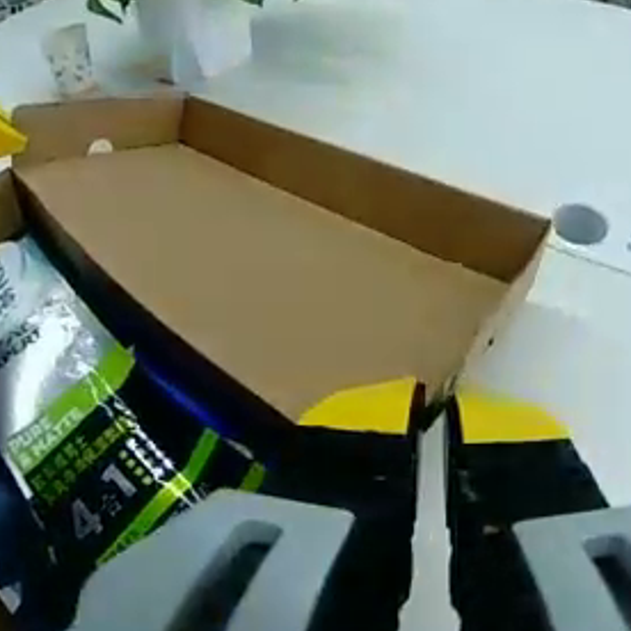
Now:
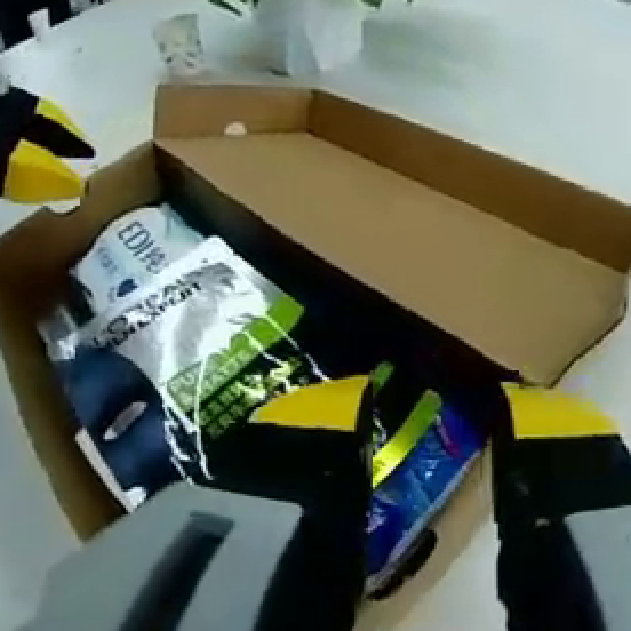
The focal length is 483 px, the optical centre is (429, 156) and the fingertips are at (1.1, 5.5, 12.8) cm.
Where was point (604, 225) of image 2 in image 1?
[495, 234]
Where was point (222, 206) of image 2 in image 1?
[66, 242]
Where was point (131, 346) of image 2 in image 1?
out of view
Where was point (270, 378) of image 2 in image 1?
[101, 440]
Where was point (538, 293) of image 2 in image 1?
[411, 314]
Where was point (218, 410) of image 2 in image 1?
[52, 474]
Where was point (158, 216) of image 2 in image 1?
[16, 251]
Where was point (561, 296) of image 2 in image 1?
[439, 316]
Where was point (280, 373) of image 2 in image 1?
[111, 434]
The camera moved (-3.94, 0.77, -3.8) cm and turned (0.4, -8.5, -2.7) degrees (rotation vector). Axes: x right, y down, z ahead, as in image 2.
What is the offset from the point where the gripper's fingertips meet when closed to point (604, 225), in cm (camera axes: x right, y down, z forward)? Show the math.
Same point in image 1: (495, 234)
Lens distortion: too large to triangulate
Estimated depth ≈ 28.2 cm
Right of the camera ≈ 10.8 cm
Down from the camera ≈ 4.2 cm
From the fingertips = (right, down, depth) - fingertips = (10.8, 4.2, 28.2) - (1.1, 5.5, 12.8) = (9.7, -1.3, 15.4) cm
Would closing now pinch that exact spot? no
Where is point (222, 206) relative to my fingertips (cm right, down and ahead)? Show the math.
Same point in image 1: (66, 242)
Lens distortion: too large to triangulate
Estimated depth ≈ 25.0 cm
Right of the camera ≈ -11.5 cm
Down from the camera ≈ 2.8 cm
From the fingertips = (right, down, depth) - fingertips = (-11.5, 2.8, 25.0) - (1.1, 5.5, 12.8) = (-12.6, -2.7, 12.2) cm
Would closing now pinch that exact spot? no
